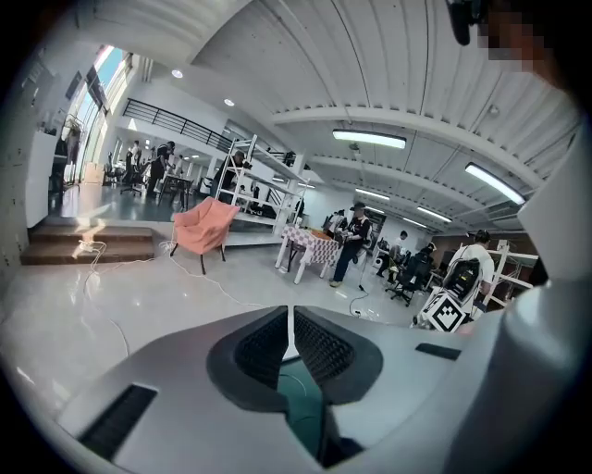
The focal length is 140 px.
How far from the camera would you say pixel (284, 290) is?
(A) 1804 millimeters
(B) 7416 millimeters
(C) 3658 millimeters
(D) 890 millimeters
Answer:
A
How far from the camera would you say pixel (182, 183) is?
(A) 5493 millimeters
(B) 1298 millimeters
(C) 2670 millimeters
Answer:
C
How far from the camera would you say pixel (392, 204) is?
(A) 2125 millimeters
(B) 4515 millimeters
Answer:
B
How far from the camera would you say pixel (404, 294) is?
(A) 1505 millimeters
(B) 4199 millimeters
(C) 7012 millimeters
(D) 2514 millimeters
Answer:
D
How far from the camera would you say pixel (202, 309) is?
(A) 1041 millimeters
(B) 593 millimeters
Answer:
A
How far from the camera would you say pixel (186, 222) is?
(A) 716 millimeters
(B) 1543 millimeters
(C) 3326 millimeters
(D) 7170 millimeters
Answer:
B
